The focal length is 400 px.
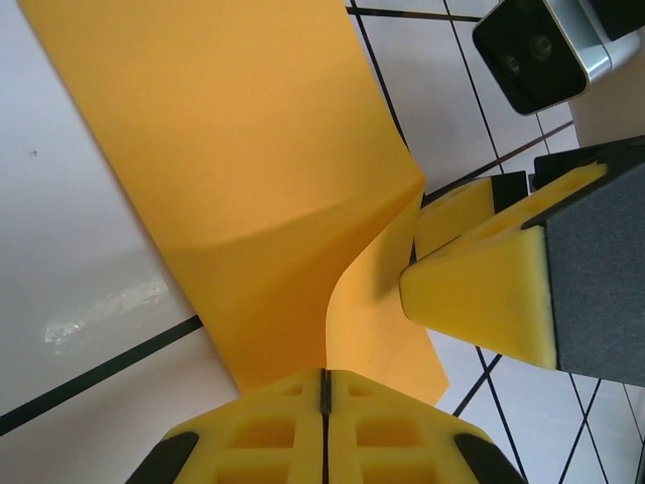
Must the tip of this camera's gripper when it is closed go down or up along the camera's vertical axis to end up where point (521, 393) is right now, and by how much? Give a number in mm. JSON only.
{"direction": "down", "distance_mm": 56}

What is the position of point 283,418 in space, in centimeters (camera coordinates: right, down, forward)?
(-0.6, 3.1, 7.0)

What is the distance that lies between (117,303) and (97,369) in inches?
0.68

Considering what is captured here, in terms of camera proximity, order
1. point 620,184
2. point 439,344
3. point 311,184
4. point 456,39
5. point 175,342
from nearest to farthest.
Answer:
point 620,184 < point 175,342 < point 311,184 < point 439,344 < point 456,39

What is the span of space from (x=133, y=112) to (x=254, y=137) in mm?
40

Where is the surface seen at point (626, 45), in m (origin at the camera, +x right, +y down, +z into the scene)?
(0.091, -0.059, 0.118)

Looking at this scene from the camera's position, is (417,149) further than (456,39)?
No

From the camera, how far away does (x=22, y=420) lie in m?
0.089

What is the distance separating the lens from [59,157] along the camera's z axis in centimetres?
10.3

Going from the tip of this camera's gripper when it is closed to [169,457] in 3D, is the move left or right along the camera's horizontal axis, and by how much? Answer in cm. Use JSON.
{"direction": "left", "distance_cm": 2.3}

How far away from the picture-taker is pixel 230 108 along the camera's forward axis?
0.444ft

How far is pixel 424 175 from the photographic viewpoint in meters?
0.209

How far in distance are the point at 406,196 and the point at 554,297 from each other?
0.106 meters

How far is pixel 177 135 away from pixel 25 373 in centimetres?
7.4

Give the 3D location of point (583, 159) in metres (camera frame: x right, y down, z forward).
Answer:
(0.091, -0.029, 0.137)

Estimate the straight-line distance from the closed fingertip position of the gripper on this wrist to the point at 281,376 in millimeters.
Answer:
42

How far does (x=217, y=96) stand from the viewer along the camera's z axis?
133mm

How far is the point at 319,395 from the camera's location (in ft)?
0.251

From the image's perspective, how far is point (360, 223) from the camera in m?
0.167

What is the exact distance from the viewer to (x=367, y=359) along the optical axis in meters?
0.152

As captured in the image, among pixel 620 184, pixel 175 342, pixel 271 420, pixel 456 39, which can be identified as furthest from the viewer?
pixel 456 39

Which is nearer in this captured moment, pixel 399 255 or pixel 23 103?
pixel 23 103

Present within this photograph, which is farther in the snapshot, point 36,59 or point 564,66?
point 564,66

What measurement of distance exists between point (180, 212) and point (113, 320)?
3.6 centimetres

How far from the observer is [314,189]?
0.507 feet

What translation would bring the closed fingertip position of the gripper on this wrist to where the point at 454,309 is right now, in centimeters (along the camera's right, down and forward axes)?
(3.4, -1.7, 1.3)

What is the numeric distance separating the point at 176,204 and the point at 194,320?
0.115ft
